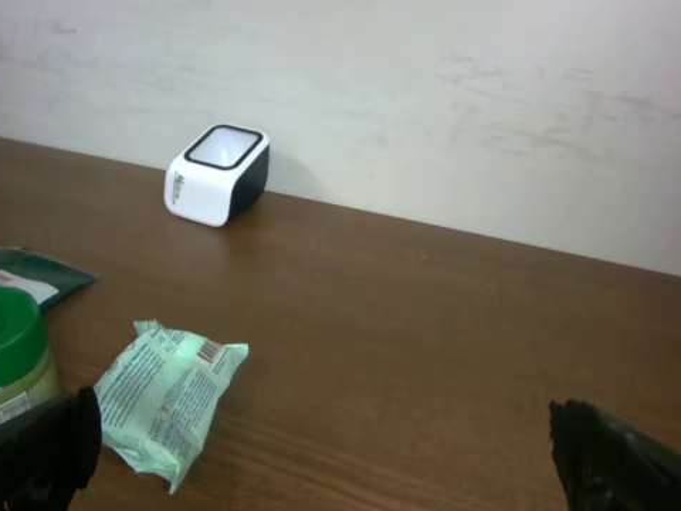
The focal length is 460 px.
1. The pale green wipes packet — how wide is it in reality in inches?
2.6 inches wide.
